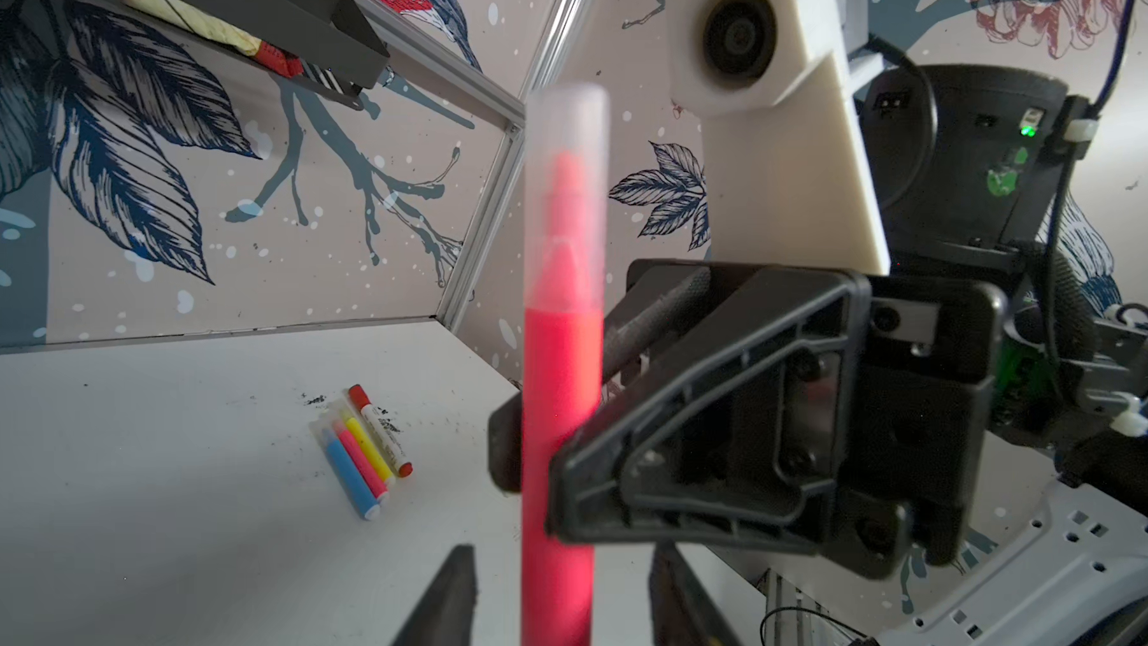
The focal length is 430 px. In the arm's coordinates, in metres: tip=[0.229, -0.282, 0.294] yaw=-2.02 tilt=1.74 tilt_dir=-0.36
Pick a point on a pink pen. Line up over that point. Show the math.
Pink pen: at (552, 216)
Going straight down, the gripper lands at: (557, 563)
Error right in the image ≈ -0.029 m
Error up in the image ≈ 0.000 m
Image right, in the arm's axes = (cos(yaw), sin(yaw)) = (cos(-2.02), sin(-2.02)) = (-0.434, -0.901)
Image up, in the arm's axes = (-sin(yaw), cos(yaw)) = (0.901, -0.434)
Move = error right * image right + error up * image up = -0.029 * (-0.434, -0.901) + 0.000 * (0.901, -0.434) = (0.013, 0.026) m
Target = tip + move = (0.229, -0.282) + (0.013, 0.026) = (0.242, -0.256) m
Distance to move = sqrt(0.013^2 + 0.026^2) = 0.029 m
Lined up before moving (within 0.02 m)? 0.029 >= 0.02, so no
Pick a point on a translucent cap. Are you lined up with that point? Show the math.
Translucent cap: at (565, 109)
Going straight down, the gripper lands at: (557, 563)
Error right in the image ≈ -0.034 m
Error up in the image ≈ 0.004 m
Image right, in the arm's axes = (cos(yaw), sin(yaw)) = (cos(-2.02), sin(-2.02)) = (-0.434, -0.901)
Image up, in the arm's axes = (-sin(yaw), cos(yaw)) = (0.901, -0.434)
Move = error right * image right + error up * image up = -0.034 * (-0.434, -0.901) + 0.004 * (0.901, -0.434) = (0.018, 0.029) m
Target = tip + move = (0.229, -0.282) + (0.018, 0.029) = (0.247, -0.253) m
Distance to move = sqrt(0.018^2 + 0.029^2) = 0.034 m
Lined up (within 0.02 m)? 0.034 >= 0.02, so no
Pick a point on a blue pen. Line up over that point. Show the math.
Blue pen: at (357, 489)
Going straight down, the gripper lands at: (557, 563)
Error right in the image ≈ -0.098 m
Error up in the image ≈ 0.295 m
Image right, in the arm's axes = (cos(yaw), sin(yaw)) = (cos(-2.02), sin(-2.02)) = (-0.434, -0.901)
Image up, in the arm's axes = (-sin(yaw), cos(yaw)) = (0.901, -0.434)
Move = error right * image right + error up * image up = -0.098 * (-0.434, -0.901) + 0.295 * (0.901, -0.434) = (0.308, -0.040) m
Target = tip + move = (0.229, -0.282) + (0.308, -0.040) = (0.537, -0.322) m
Distance to move = sqrt(0.308^2 + (-0.040)^2) = 0.311 m
Lined up before moving (within 0.02 m)? 0.311 >= 0.02, so no
